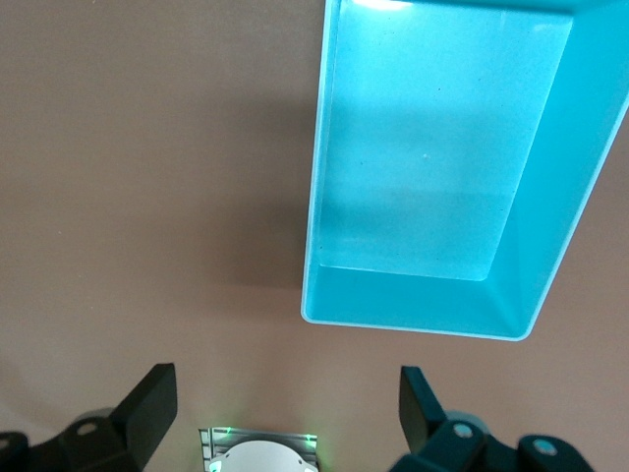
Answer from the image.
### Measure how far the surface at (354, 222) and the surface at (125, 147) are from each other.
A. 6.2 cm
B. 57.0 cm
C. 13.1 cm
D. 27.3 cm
D. 27.3 cm

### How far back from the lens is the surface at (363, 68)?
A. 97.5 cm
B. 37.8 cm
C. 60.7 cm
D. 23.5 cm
B. 37.8 cm

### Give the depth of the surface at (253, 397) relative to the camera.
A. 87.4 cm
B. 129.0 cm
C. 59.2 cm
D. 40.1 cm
C. 59.2 cm

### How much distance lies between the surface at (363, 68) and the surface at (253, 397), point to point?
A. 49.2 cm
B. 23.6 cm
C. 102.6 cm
A. 49.2 cm

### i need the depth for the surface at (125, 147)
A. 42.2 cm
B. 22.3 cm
A. 42.2 cm

